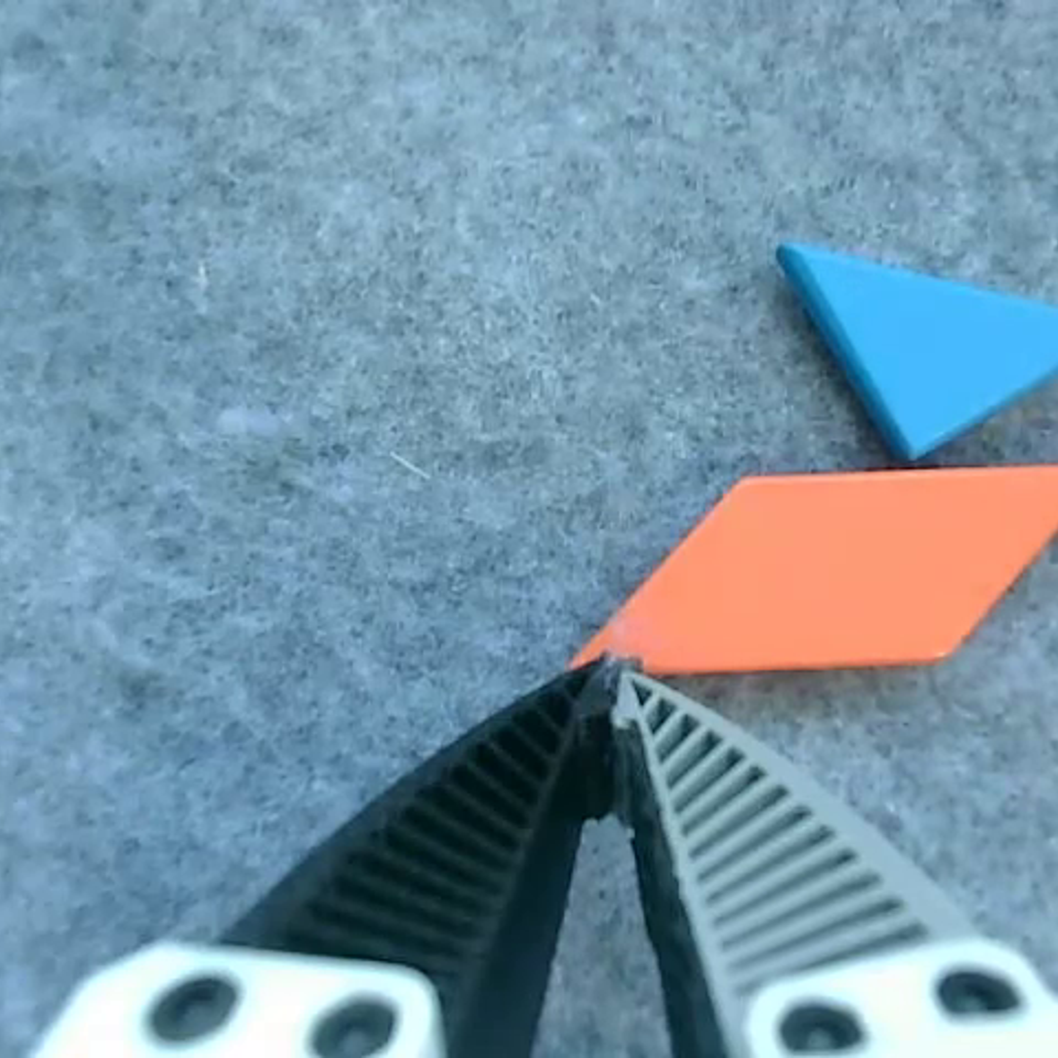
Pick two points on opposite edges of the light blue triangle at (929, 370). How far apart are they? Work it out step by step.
Actual span ≈ 2.4 cm
Endpoints: (908, 458), (952, 281)
Span in the image = √((952 − 908)² + (458 − 281)²) = 182 px
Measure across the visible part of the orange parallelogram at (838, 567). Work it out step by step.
Actual span ≈ 2.5 cm
Endpoints: (835, 472), (842, 665)
Span in the image = √((842 − 835)² + (665 − 472)²) = 193 px
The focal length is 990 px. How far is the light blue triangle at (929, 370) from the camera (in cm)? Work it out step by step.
Depth = focal length × actual span / span in the image = 990 × 2.4 / 182 = 13.1 cm
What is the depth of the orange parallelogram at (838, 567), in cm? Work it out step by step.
Depth = focal length × actual span / span in the image = 990 × 2.5 / 193 = 12.8 cm
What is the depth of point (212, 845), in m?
0.13
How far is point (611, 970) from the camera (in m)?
0.13
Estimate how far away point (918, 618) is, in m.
0.13
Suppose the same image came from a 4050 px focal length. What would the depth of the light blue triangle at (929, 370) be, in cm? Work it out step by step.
Depth = focal length × actual span / span in the image = 4050 × 2.4 / 182 = 53.4 cm
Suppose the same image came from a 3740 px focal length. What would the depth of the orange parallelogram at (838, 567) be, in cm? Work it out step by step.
Depth = focal length × actual span / span in the image = 3740 × 2.5 / 193 = 48.4 cm
